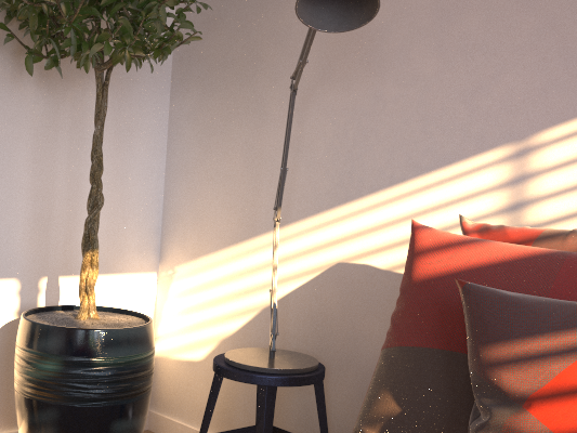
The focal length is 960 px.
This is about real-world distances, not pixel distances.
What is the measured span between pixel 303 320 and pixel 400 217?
0.51 m

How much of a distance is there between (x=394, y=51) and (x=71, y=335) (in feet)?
4.17

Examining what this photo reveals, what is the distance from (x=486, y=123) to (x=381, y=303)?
2.05 feet

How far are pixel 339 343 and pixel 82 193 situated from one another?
3.52ft

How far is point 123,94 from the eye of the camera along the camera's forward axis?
3458mm

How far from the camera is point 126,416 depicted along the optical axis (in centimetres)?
289

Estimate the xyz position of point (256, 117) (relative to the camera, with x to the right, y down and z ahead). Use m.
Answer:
(-0.11, -0.34, 3.28)

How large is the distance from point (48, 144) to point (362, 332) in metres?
1.25

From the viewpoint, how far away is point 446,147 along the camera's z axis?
274 cm

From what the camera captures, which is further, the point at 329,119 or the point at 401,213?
the point at 329,119

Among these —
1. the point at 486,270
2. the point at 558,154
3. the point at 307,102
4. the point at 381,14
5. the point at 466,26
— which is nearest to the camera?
the point at 486,270

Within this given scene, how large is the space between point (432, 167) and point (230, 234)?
2.90 feet

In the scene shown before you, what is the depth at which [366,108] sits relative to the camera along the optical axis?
2.94 m

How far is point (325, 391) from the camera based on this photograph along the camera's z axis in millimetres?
3051

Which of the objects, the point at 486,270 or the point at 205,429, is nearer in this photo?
the point at 486,270

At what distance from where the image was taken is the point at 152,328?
9.83 feet

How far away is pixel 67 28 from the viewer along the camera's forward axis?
2702 millimetres

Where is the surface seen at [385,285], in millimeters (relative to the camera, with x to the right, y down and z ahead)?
(290, 206, 2884)

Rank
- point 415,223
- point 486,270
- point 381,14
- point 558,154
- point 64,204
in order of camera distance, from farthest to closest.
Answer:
point 64,204
point 381,14
point 558,154
point 415,223
point 486,270

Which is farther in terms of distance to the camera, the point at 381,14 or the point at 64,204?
the point at 64,204

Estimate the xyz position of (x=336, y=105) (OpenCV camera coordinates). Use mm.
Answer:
(148, -347, 3028)

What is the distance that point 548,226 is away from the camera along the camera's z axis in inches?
99.1

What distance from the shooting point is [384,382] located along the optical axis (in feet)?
6.40
